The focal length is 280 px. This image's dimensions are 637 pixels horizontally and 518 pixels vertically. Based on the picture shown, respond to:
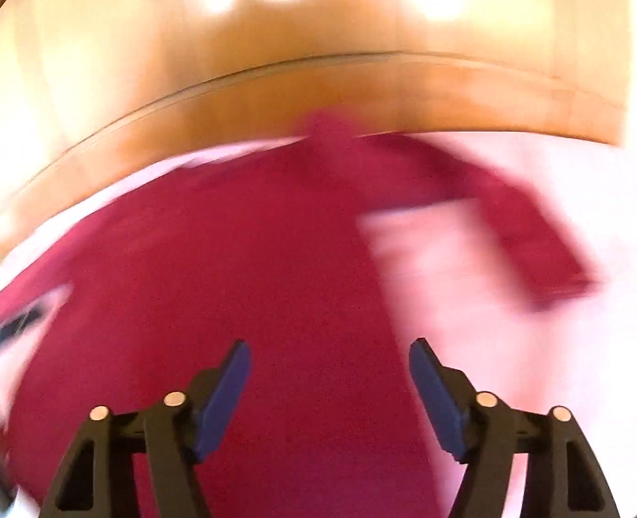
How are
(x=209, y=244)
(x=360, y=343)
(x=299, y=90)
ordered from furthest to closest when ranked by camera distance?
(x=299, y=90) → (x=209, y=244) → (x=360, y=343)

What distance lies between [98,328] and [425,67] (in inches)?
26.98

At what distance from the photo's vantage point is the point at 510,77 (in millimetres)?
433

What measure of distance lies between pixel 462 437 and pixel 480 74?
0.669 m

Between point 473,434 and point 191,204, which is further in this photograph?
point 191,204

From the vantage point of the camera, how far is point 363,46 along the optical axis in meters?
0.427

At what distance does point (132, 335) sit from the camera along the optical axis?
0.224 meters

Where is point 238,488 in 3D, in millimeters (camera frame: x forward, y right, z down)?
(128, -51, 141)

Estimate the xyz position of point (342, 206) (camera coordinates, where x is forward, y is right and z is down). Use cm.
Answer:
(30.8, 2.6, -5.8)

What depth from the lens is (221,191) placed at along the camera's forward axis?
1.150 feet

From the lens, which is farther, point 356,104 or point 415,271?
point 356,104

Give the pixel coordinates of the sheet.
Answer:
(536,356)

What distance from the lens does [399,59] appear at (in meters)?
0.444

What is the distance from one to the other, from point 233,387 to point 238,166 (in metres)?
0.352

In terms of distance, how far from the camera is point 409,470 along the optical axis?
0.413ft

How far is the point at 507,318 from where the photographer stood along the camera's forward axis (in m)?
0.188

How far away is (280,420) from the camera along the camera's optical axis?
0.161 metres

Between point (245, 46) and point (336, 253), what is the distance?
0.460 m
